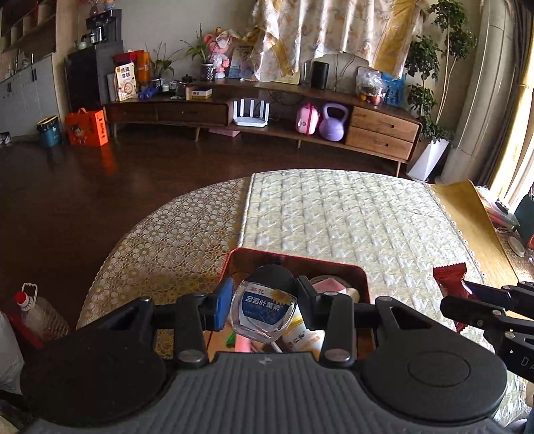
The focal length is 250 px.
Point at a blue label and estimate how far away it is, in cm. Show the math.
Position in the image: (260, 308)
Opposite edges: (241, 301), (283, 316)
Apparent size = sqrt((283 - 241)**2 + (316 - 301)**2) = 45 px
True size ~ 2.4 cm
Distance = focal length * true size / apparent size = 250 * 2.4 / 45 = 13.3 cm
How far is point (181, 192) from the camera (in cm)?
134.1
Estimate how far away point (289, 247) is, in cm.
41.3
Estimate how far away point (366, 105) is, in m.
1.448
